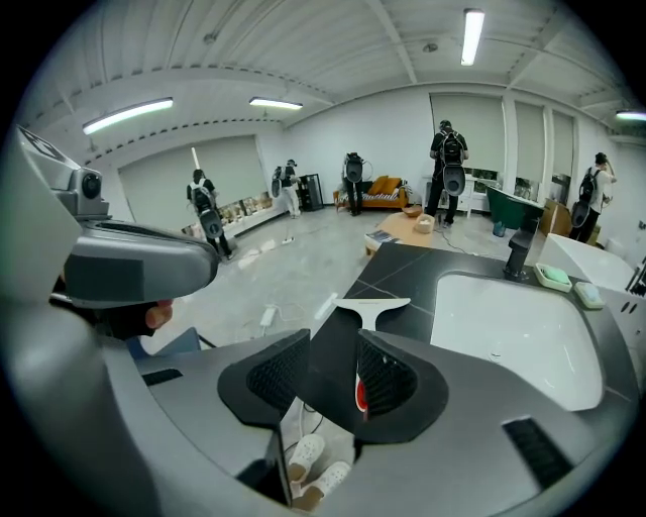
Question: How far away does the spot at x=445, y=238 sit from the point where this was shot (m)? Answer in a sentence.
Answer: Looking through the camera, the spot at x=445, y=238 is about 1.80 m away.

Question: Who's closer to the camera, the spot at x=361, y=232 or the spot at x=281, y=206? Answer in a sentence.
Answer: Of the spot at x=361, y=232 and the spot at x=281, y=206, the one in front from the camera's view is the spot at x=361, y=232.

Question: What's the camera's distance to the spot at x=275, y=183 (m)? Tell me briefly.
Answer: The depth of the spot at x=275, y=183 is 3.37 m.

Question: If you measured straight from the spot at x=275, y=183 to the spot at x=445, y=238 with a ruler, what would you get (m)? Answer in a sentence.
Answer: The 3D distance between the spot at x=275, y=183 and the spot at x=445, y=238 comes to 3.66 m.

